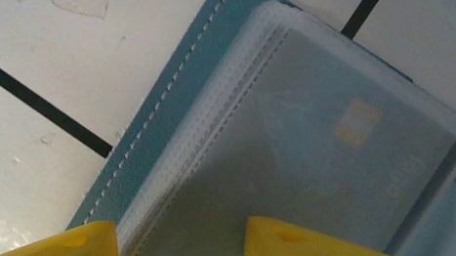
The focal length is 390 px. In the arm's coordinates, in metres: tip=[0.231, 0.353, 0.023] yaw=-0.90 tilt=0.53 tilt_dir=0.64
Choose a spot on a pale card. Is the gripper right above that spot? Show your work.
Pale card: pixel (348, 152)
Going straight down, the gripper lands at: (180, 239)
Offset right in the picture ~ 0.041 m
Offset up in the picture ~ 0.020 m
Picture right, in the arm's axes = (cos(yaw), sin(yaw)) = (cos(-0.90), sin(-0.90)) = (0.622, -0.783)
Picture up, in the arm's axes = (-sin(yaw), cos(yaw)) = (0.783, 0.622)
Move = offset right * picture right + offset up * picture up = 0.041 * (0.622, -0.783) + 0.020 * (0.783, 0.622) = (0.041, -0.020) m
Target = tip + move = (0.231, 0.353) + (0.041, -0.020) = (0.272, 0.333) m
Length of the move = sqrt(0.041**2 + (-0.020)**2) = 0.046 m
Lined up (within 0.02 m)? 0.046 >= 0.02, so no
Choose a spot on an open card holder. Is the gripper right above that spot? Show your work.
Open card holder: pixel (152, 123)
Going straight down, the gripper lands at: (180, 239)
Offset right in the picture ~ -0.007 m
Offset up in the picture ~ 0.028 m
Picture right, in the arm's axes = (cos(yaw), sin(yaw)) = (cos(-0.90), sin(-0.90)) = (0.622, -0.783)
Picture up, in the arm's axes = (-sin(yaw), cos(yaw)) = (0.783, 0.622)
Move = offset right * picture right + offset up * picture up = -0.007 * (0.622, -0.783) + 0.028 * (0.783, 0.622) = (0.018, 0.023) m
Target = tip + move = (0.231, 0.353) + (0.018, 0.023) = (0.249, 0.376) m
Length of the move = sqrt(0.018**2 + 0.023**2) = 0.029 m
Lined up (within 0.02 m)? 0.029 >= 0.02, so no
